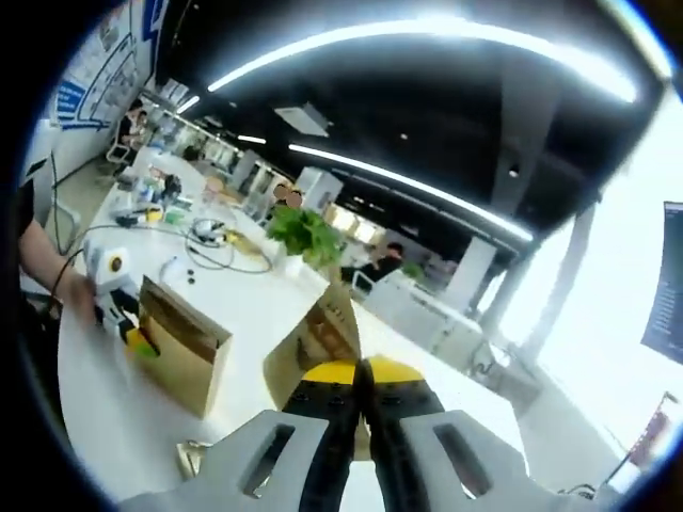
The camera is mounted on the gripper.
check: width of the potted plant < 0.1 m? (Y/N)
N
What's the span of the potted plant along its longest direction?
0.342 m
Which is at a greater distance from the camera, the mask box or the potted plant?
the potted plant
